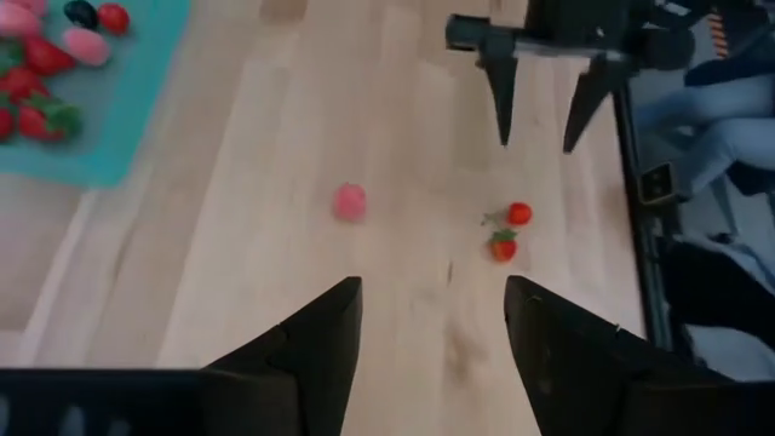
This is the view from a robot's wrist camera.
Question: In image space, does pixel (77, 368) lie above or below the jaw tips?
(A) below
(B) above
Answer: A

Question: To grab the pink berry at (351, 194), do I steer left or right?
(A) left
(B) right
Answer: A

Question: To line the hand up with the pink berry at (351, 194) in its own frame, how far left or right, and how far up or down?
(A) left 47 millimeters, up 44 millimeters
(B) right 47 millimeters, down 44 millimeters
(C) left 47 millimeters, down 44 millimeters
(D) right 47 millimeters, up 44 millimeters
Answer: C

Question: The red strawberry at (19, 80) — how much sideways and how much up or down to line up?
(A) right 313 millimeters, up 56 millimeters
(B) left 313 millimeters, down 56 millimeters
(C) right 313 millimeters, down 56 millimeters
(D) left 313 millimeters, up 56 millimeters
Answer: D

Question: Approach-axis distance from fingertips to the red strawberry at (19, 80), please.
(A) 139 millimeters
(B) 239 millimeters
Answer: B

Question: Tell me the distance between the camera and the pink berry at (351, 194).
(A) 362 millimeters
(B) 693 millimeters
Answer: A

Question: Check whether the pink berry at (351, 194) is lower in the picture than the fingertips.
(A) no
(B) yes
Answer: A

